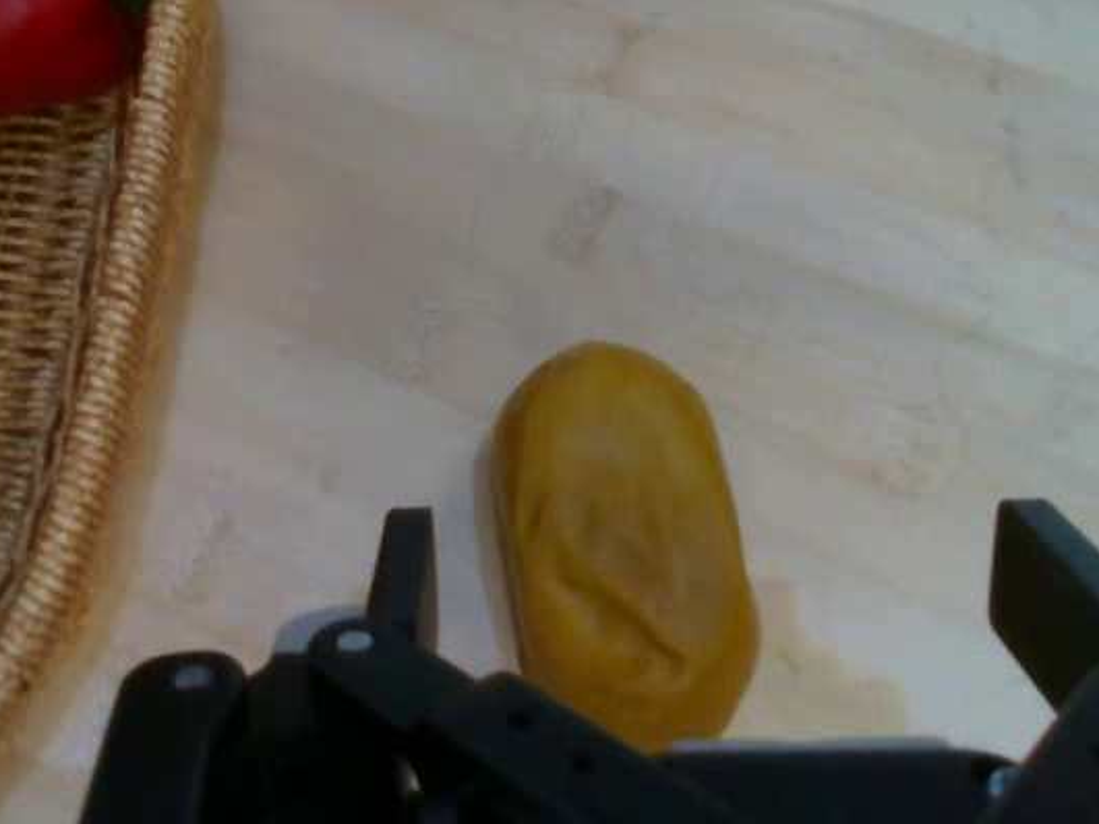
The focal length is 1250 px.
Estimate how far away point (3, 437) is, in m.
0.326
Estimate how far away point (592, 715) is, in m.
0.251
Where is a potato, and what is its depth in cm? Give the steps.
Location: (619, 533)
Opposite edges: (506, 567), (738, 526)
Size in the image = √((738 - 506)² + (567 - 526)²) = 236 px
Physical size ≈ 4.8 cm
Depth = focal length × physical size / size in the image = 1250 × 4.8 / 236 = 25.4 cm
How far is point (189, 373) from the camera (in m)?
0.332
